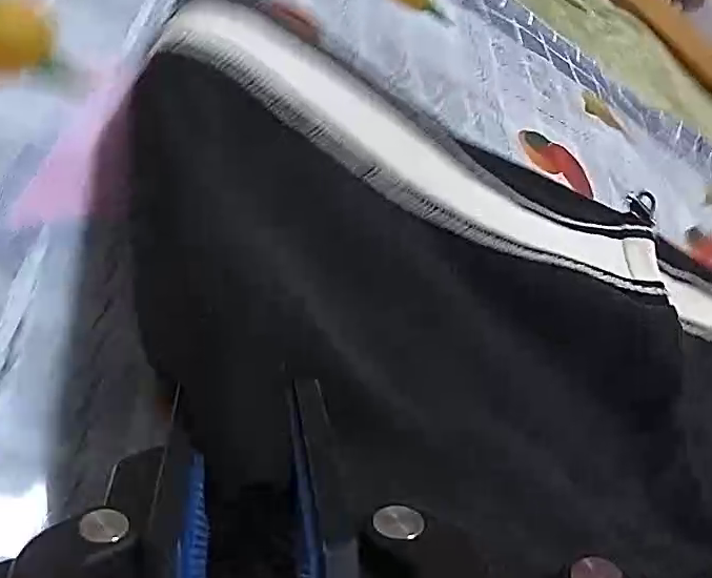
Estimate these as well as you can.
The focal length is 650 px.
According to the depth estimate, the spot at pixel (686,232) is 58 cm from the camera.
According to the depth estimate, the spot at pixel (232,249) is 20 cm from the camera.
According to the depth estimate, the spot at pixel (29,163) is 19 cm from the camera.
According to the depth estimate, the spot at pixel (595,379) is 27 cm from the camera.
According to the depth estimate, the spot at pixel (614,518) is 25 cm from the camera.
